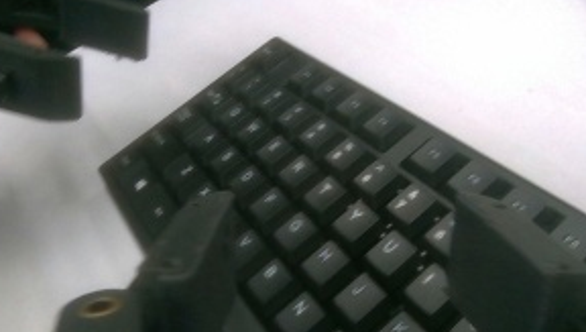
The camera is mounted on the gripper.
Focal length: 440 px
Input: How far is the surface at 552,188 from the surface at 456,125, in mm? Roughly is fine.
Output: 52 millimeters.
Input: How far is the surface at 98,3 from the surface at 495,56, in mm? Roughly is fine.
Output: 195 millimeters.
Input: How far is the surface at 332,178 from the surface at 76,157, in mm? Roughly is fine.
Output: 182 millimeters.
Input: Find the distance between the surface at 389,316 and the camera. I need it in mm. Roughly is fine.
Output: 138 millimeters.
